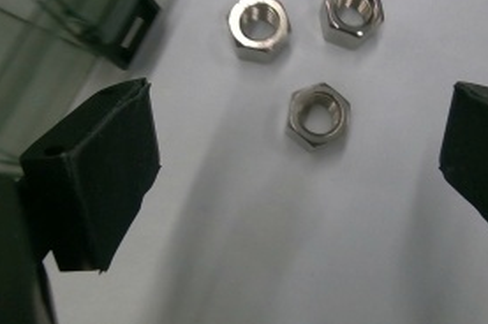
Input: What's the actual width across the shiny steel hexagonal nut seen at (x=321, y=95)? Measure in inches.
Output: For the shiny steel hexagonal nut seen at (x=321, y=95), the width is 0.9 inches.
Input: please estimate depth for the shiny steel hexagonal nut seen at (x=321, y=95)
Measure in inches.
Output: The image puts the shiny steel hexagonal nut seen at (x=321, y=95) at a depth of 5.4 inches.
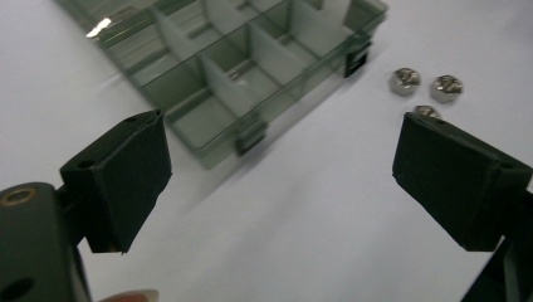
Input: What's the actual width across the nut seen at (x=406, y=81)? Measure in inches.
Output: For the nut seen at (x=406, y=81), the width is 1.0 inches.
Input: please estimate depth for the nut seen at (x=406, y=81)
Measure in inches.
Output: The image puts the nut seen at (x=406, y=81) at a depth of 9.0 inches.
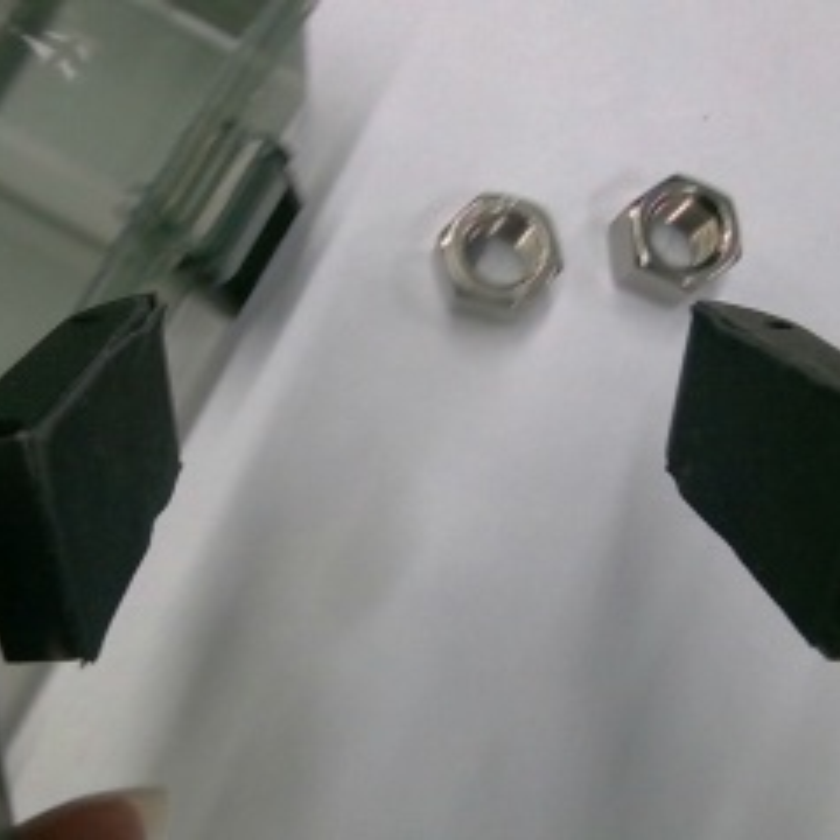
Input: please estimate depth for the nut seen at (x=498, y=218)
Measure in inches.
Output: The image puts the nut seen at (x=498, y=218) at a depth of 5.6 inches.
